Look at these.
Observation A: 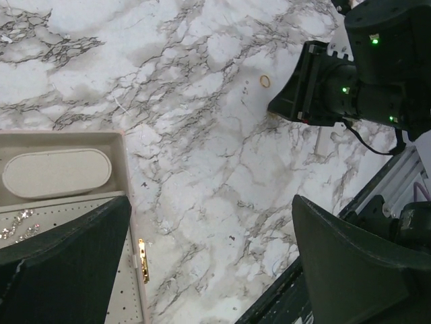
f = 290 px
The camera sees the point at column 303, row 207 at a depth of 129 mm.
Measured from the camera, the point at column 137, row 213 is 327 mm away.
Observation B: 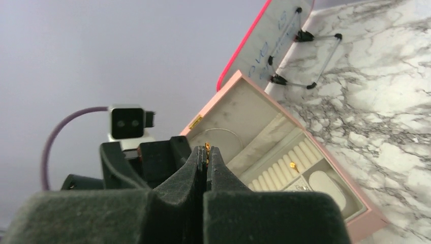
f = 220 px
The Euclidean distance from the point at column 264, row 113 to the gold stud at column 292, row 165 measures 109 mm.
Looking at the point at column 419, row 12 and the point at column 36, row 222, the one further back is the point at column 419, row 12.
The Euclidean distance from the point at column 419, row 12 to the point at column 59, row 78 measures 823 mm.
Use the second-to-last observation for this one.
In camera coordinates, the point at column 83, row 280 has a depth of 100 mm.
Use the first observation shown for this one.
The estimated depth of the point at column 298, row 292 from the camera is 433 mm.
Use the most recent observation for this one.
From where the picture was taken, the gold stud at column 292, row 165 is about 408 mm away.
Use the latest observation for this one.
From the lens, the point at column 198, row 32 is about 668 mm away.
